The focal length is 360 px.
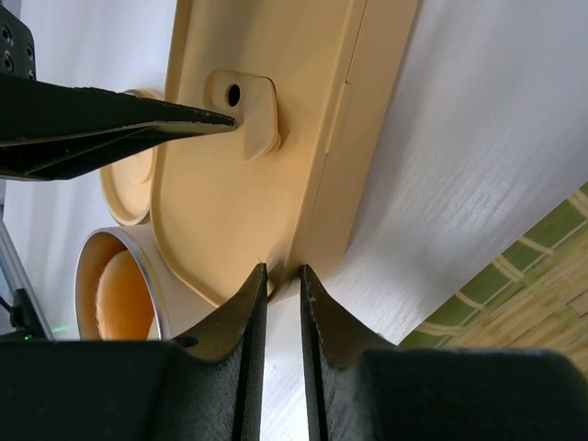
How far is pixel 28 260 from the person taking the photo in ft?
1.782

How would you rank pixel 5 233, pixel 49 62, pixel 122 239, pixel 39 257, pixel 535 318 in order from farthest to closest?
pixel 5 233 > pixel 39 257 > pixel 49 62 > pixel 122 239 > pixel 535 318

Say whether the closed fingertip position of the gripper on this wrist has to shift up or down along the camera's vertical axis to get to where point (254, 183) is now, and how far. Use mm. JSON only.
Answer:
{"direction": "up", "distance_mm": 36}

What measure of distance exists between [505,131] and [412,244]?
2.21 inches

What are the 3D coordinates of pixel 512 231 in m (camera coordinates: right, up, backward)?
(0.080, -0.003, -0.131)

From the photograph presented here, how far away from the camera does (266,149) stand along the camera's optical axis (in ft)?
0.445

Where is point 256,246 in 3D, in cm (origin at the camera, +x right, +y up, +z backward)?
(-1.5, -0.9, -14.6)

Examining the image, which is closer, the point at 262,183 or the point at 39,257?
the point at 262,183

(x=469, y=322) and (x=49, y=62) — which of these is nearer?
(x=469, y=322)

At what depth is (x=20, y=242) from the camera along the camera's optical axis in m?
0.566

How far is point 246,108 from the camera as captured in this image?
0.472ft

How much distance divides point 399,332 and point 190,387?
139 millimetres

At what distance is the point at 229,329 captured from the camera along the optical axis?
3.31 inches

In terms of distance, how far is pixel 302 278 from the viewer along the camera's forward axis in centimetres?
13.0

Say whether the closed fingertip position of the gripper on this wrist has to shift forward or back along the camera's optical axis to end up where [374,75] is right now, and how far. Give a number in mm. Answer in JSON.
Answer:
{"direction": "back", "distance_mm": 19}

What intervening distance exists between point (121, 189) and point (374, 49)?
0.848 ft

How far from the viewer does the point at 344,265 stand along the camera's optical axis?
0.179 m

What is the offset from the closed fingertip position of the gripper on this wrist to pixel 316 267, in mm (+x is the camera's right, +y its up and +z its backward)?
(13, 2, -3)

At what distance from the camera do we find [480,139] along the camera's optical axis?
135mm

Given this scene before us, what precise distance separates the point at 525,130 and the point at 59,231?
49.5 centimetres

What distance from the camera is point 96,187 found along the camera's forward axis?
0.361 metres

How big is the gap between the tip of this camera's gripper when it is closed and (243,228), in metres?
0.025

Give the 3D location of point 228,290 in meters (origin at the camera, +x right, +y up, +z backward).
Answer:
(-0.029, -0.030, -0.161)

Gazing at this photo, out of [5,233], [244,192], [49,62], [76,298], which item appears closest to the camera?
[244,192]

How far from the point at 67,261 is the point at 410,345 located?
43.7 cm

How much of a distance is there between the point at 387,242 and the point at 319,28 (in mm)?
92

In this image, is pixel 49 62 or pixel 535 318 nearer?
pixel 535 318
